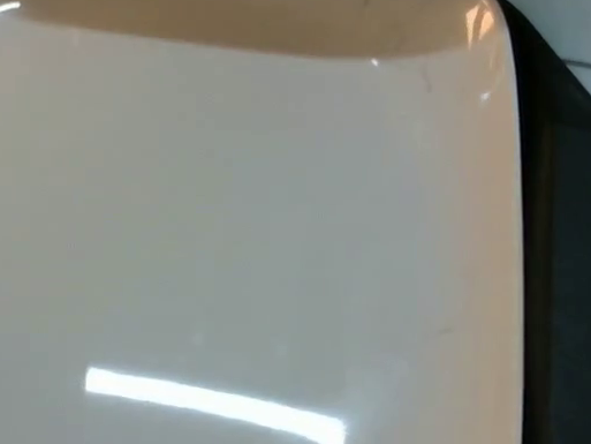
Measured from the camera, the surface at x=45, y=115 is thirty-seven centimetres away.
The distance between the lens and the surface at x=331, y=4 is forty centimetres.
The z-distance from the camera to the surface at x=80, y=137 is thirty-seven centimetres.
